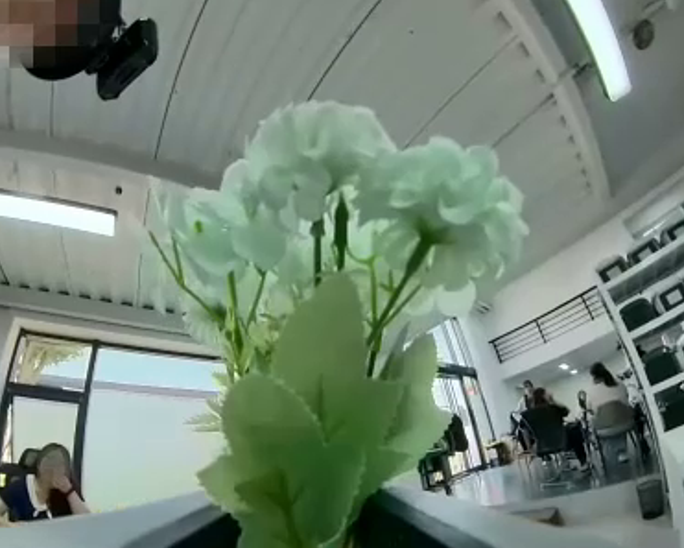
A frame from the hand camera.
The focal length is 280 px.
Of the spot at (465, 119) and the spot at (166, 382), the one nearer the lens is the spot at (465, 119).
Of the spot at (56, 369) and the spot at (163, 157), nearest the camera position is the spot at (163, 157).
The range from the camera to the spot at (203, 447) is 2.52 meters.
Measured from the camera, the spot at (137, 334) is 2.57 meters away.
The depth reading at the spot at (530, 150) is 2.08 meters.
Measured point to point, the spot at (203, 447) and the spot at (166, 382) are 0.89 meters apart.
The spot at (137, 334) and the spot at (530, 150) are 4.14 meters apart.
